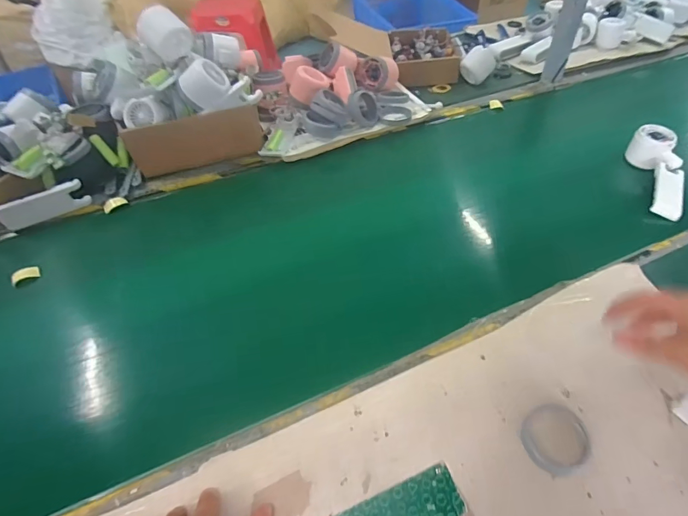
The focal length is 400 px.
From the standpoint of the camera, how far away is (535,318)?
429mm

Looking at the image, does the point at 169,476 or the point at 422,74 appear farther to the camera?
the point at 422,74

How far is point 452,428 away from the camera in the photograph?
363 mm

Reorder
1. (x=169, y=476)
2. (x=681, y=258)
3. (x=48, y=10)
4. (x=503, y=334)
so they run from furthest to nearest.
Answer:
(x=48, y=10) > (x=681, y=258) > (x=503, y=334) > (x=169, y=476)

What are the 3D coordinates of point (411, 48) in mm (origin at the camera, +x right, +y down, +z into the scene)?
(154, -463, 868)

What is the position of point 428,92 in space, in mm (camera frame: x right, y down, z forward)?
(180, -345, 814)

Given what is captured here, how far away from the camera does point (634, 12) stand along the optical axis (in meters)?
0.95

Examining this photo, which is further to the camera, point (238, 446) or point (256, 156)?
point (256, 156)

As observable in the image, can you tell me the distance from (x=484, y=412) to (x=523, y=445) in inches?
1.65

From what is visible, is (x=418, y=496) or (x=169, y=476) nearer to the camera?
(x=418, y=496)

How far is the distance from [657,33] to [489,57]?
0.48m

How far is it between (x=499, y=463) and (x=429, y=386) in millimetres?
90

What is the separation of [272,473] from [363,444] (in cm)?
8.2

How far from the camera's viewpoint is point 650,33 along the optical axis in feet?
2.96

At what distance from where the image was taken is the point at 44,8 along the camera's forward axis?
2.08 m

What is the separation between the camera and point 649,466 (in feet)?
1.07

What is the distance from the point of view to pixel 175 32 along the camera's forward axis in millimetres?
605

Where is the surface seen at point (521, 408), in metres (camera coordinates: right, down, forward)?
(0.172, 0.145, 0.366)

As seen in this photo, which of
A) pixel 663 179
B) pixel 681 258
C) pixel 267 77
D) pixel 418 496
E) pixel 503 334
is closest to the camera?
pixel 418 496

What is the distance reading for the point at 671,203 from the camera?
1.790ft

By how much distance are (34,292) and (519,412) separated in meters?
0.81

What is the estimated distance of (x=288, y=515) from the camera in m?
0.33

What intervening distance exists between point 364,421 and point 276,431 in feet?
0.28
